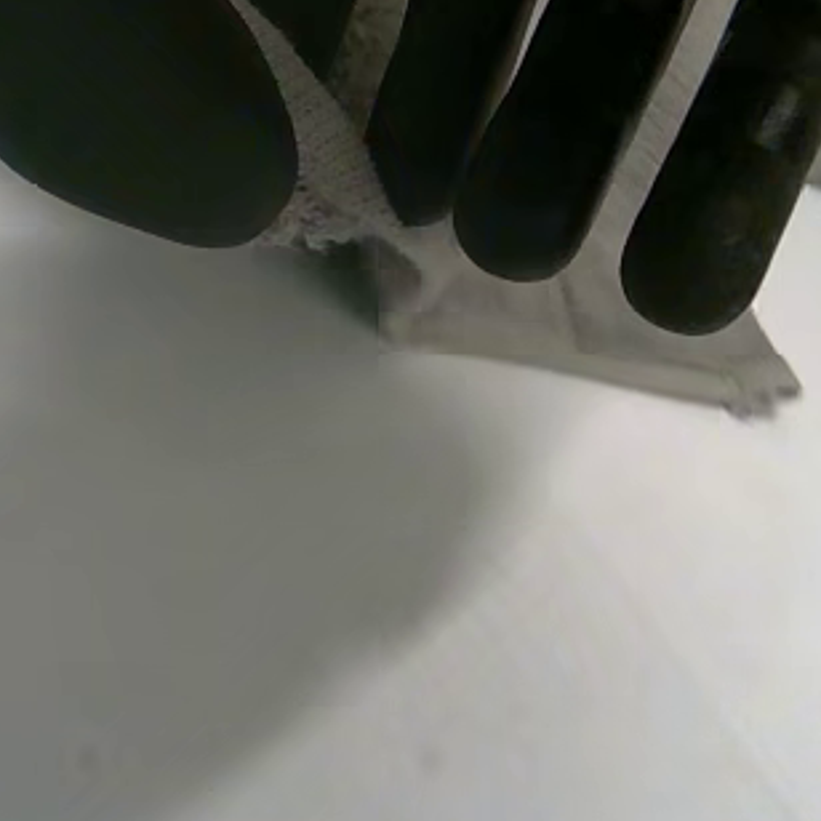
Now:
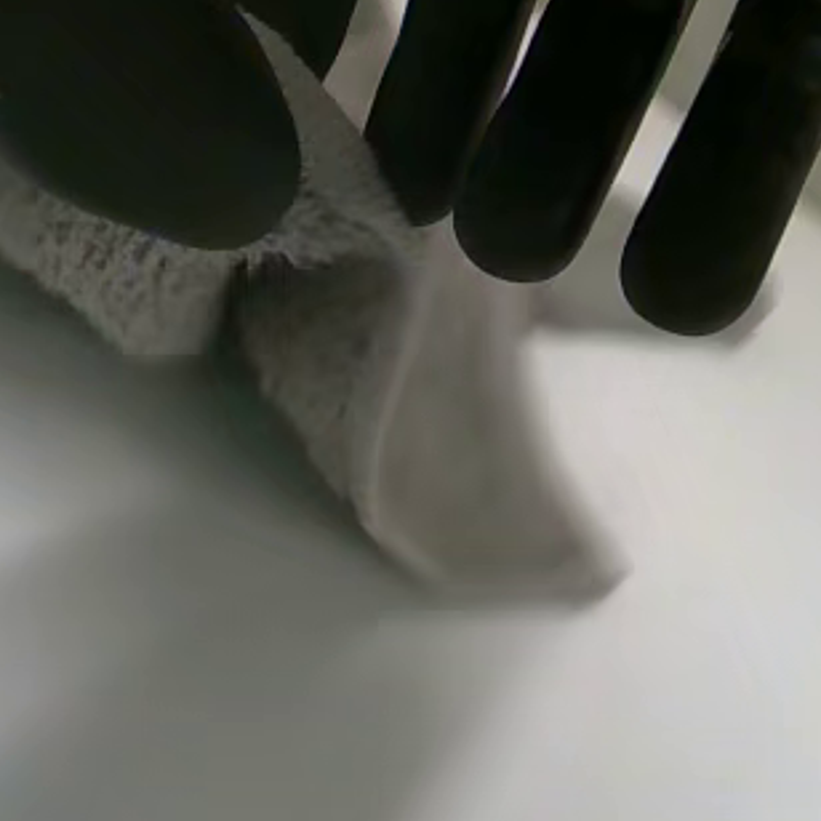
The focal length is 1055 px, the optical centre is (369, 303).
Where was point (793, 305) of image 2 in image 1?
out of view
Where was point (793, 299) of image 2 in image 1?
out of view
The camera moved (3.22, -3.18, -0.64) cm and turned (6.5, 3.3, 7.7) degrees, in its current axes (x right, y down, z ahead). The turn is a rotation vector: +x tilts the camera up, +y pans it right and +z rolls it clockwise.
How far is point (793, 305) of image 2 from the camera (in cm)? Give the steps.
In image 1: out of view, so can't triangulate
Estimated depth: about 50.6 cm
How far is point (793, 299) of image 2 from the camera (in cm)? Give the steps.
In image 1: out of view, so can't triangulate
Estimated depth: about 51.0 cm
